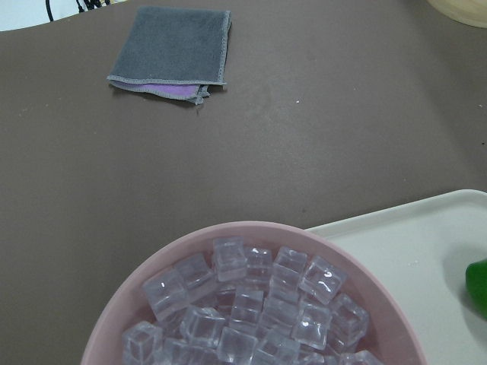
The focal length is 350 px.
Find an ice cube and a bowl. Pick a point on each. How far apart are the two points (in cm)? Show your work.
Ice cube: at (322, 280), depth ≈ 23.7 cm
Bowl: at (391, 340), depth ≈ 21.6 cm
Difference across the image ≈ 4.9 cm
Depth difference = 23.7 - 21.6 = 2.1 cm
Straight-line distance = √(difference across the image² + depth difference²) = √(4.9² + 2.1²) = 5.3 cm
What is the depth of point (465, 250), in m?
0.30
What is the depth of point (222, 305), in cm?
25.7
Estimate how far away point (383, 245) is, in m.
0.31
